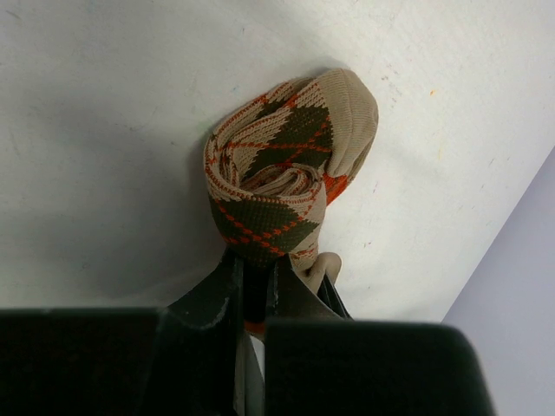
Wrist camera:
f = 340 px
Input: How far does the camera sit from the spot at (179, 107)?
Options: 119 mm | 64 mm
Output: 119 mm
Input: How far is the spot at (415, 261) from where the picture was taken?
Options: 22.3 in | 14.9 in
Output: 14.9 in
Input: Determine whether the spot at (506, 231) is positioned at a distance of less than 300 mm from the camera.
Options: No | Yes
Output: No
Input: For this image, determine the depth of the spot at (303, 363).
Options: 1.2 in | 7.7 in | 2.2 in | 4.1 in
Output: 1.2 in
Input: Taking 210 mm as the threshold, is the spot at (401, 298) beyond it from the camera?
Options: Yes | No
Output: Yes
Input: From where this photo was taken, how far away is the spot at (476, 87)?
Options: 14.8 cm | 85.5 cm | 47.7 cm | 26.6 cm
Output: 26.6 cm
